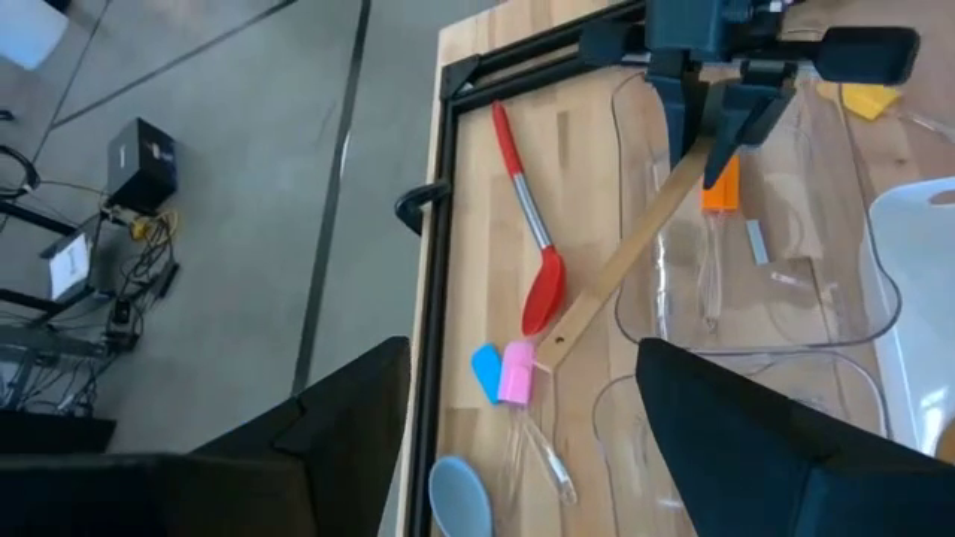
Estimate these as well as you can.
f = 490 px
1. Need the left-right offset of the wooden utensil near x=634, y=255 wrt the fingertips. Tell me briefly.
Should be 8.6 cm right.
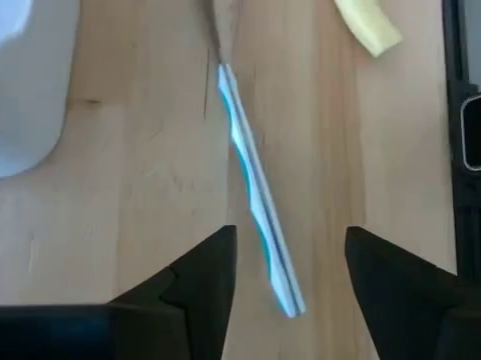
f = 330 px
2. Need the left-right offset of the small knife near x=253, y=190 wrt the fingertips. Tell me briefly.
Should be 1.5 cm left.
